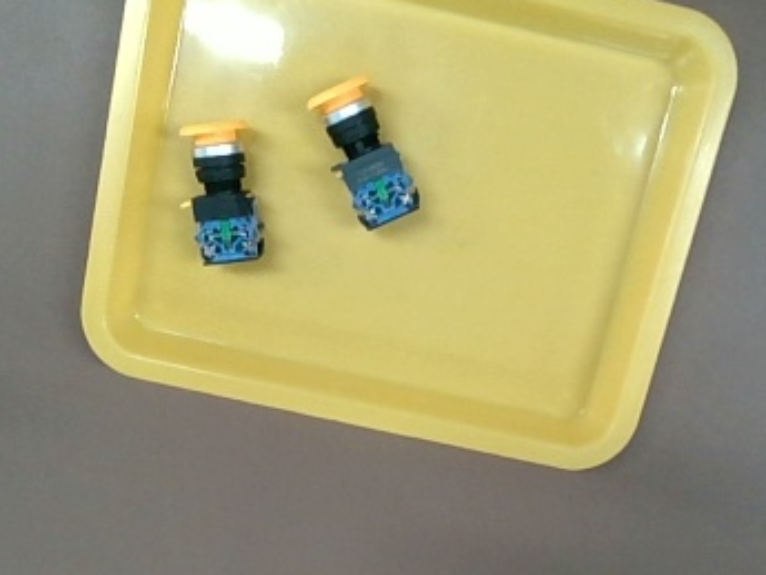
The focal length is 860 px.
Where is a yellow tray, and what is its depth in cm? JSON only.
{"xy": [553, 109], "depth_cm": 49.6}
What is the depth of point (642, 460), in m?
0.541
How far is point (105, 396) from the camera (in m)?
0.537
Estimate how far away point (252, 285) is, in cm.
52.1
